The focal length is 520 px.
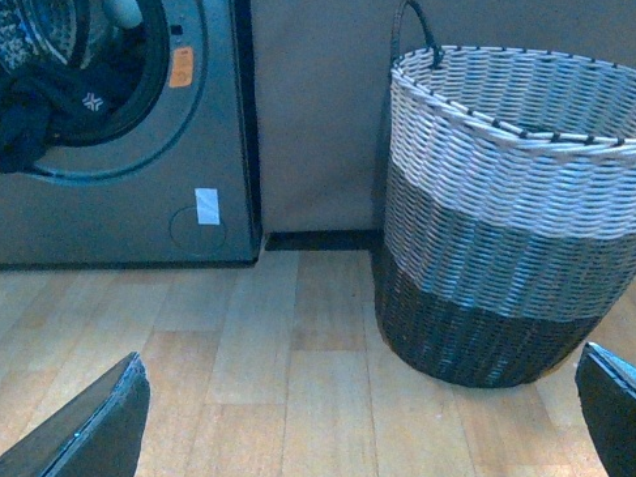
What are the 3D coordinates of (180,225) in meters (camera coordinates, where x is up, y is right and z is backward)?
(0.026, -0.275, -1.036)

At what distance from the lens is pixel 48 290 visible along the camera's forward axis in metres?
1.03

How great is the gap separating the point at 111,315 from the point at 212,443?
37.4 centimetres

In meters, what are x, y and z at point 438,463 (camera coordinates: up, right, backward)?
(-0.304, 0.162, -0.700)

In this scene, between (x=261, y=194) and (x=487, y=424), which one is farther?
(x=261, y=194)

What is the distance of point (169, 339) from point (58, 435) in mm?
879

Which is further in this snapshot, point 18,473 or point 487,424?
point 487,424

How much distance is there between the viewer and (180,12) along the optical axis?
2.678 feet

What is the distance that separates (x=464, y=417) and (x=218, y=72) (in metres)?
0.67

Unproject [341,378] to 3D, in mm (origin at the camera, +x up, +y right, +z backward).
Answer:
(-225, 37, -837)

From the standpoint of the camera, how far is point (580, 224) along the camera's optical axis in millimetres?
623

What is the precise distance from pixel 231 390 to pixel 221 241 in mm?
339

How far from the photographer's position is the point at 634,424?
86 mm

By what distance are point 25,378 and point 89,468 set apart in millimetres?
895

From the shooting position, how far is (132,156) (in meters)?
0.94

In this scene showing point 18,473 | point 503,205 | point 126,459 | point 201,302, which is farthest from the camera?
point 201,302

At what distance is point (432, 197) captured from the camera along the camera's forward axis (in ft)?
2.25

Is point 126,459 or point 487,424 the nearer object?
point 126,459

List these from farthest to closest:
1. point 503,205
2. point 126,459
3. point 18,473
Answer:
point 503,205, point 126,459, point 18,473

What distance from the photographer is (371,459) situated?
0.70 m

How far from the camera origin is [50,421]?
0.252 ft

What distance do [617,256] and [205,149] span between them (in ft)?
2.25

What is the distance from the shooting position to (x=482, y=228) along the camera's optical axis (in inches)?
26.03
